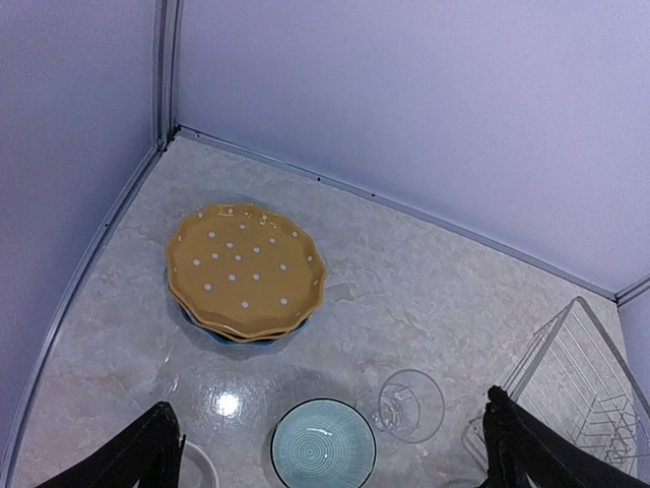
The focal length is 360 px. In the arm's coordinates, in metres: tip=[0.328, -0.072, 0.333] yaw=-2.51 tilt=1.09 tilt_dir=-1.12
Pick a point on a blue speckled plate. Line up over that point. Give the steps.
Blue speckled plate: at (323, 447)
Going straight down, the gripper lands at: (235, 449)
Gap right in the picture ~ 0.095 m
Gap up in the picture ~ 0.005 m
Picture right, in the arm's axes = (cos(yaw), sin(yaw)) = (cos(-2.51), sin(-2.51)) = (-0.807, -0.590)
Picture up, in the arm's axes = (-sin(yaw), cos(yaw)) = (0.590, -0.807)
Move = gap right * picture right + gap up * picture up = 0.095 * (-0.807, -0.590) + 0.005 * (0.590, -0.807) = (-0.074, -0.060) m
Goal = tip + move = (0.328, -0.072) + (-0.074, -0.060) = (0.254, -0.132) m
Distance to move = sqrt((-0.074)**2 + (-0.060)**2) = 0.095 m
Already lined up (within 0.02 m)? 0.095 >= 0.02, so no
